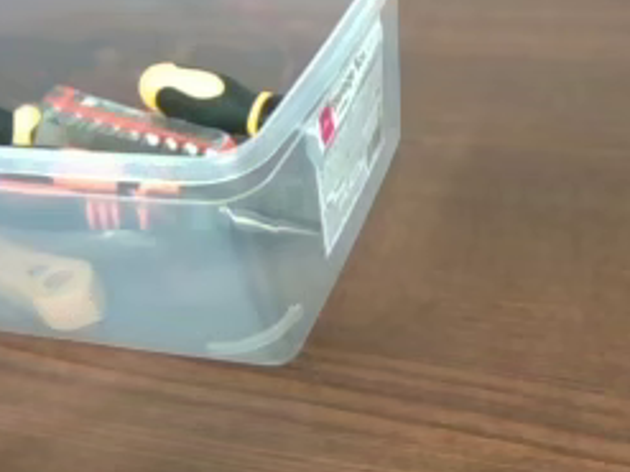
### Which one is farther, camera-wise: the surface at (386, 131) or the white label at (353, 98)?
The farther one is the surface at (386, 131).

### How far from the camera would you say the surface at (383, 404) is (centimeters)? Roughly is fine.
Looks like 29 cm.

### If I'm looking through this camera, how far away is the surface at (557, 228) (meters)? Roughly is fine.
Approximately 0.35 m.

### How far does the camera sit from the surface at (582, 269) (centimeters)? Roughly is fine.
Around 33 cm.

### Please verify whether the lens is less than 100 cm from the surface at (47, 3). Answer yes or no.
Yes.

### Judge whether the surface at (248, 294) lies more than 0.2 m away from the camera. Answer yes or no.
Yes.

